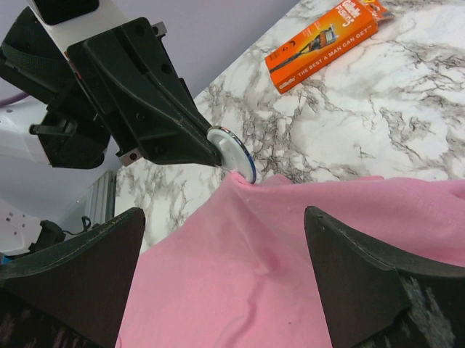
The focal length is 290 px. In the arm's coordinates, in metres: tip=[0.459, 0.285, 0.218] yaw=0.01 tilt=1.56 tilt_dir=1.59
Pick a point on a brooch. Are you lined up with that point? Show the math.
Brooch: at (231, 154)
Where the gripper would land if it went straight down: (343, 301)
Gap right in the image ≈ 0.006 m (measured parallel to the ground, though from here the point appears left of the landing spot)
Gap up in the image ≈ 0.039 m
Image right, in the arm's axes = (cos(yaw), sin(yaw)) = (cos(0.01), sin(0.01)) = (1.000, 0.010)
Image up, in the arm's axes = (-sin(yaw), cos(yaw)) = (-0.010, 1.000)
Move = gap right · image right + gap up · image up = 0.006 · (1.000, 0.010) + 0.039 · (-0.010, 1.000) = (0.006, 0.039) m
Goal = tip + move = (0.459, 0.285) + (0.006, 0.039) = (0.465, 0.324) m
Length of the move = √(0.006² + 0.039²) = 0.039 m
Lined up (within 0.02 m)? 0.039 ≥ 0.02, so no
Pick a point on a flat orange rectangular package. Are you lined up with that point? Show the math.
Flat orange rectangular package: at (327, 30)
Where the gripper would land if it went straight down: (343, 301)
Gap right in the image ≈ 0.089 m (measured parallel to the ground, though from here the point appears left of the landing spot)
Gap up in the image ≈ 0.410 m
Image right, in the arm's axes = (cos(yaw), sin(yaw)) = (cos(0.01), sin(0.01)) = (1.000, 0.010)
Image up, in the arm's axes = (-sin(yaw), cos(yaw)) = (-0.010, 1.000)
Move = gap right · image right + gap up · image up = 0.089 · (1.000, 0.010) + 0.410 · (-0.010, 1.000) = (0.085, 0.411) m
Goal = tip + move = (0.459, 0.285) + (0.085, 0.411) = (0.544, 0.696) m
Length of the move = √(0.085² + 0.411²) = 0.420 m
Lined up (within 0.02 m)? 0.420 ≥ 0.02, so no
